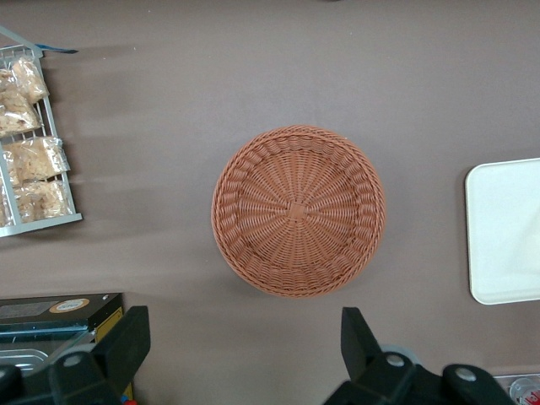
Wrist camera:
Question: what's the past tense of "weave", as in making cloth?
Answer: wove

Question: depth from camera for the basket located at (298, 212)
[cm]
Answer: 59.2

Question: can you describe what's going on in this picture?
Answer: a round woven wicker basket sits in the middle of a plain grey surface, with part of a white tray on the right and a pale rack of clear-wrapped packages on the left. a black and yellow box is partly visible at the lower left, and dark gripper fingers reach in from the bottom.

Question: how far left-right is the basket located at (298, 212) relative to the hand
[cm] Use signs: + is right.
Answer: 6.1

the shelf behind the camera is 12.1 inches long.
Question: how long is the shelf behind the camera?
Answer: 12.1 inches

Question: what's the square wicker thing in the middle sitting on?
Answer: it's round, and it's on a grey surface

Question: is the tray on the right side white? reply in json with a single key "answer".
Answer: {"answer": "yes"}

